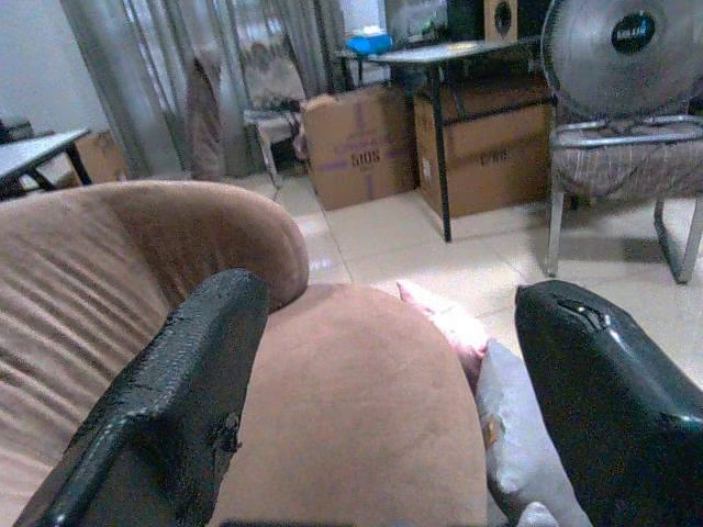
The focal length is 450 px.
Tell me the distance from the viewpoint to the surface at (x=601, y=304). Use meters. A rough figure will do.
Relative to the camera, the surface at (x=601, y=304) sits at a depth of 0.08 meters.

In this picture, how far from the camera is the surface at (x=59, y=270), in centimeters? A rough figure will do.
The surface at (x=59, y=270) sits 67 centimeters from the camera.

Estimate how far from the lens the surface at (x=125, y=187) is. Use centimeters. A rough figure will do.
The z-distance from the camera to the surface at (x=125, y=187) is 79 centimeters.

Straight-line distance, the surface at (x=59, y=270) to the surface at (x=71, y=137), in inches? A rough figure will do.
The segment joining the surface at (x=59, y=270) and the surface at (x=71, y=137) has a length of 33 inches.

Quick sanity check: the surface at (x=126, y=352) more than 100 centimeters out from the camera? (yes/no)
no

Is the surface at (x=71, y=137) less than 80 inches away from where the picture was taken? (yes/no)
yes

